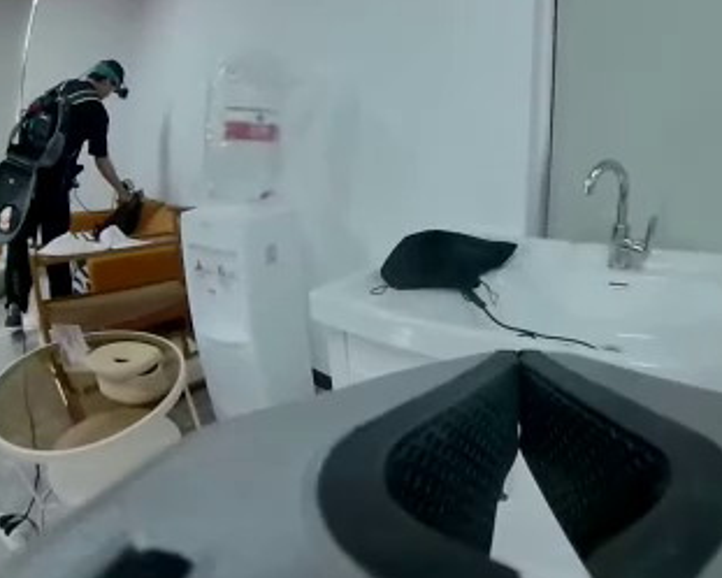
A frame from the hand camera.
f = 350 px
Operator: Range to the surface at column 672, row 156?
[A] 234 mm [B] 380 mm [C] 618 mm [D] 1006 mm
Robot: [C]
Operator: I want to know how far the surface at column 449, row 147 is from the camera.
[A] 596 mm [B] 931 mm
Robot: [B]
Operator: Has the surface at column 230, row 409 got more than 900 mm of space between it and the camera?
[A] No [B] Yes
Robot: [B]
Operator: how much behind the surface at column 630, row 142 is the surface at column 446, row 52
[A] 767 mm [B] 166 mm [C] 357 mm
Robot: [B]
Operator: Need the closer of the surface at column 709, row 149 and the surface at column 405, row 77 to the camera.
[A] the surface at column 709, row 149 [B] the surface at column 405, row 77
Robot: [A]
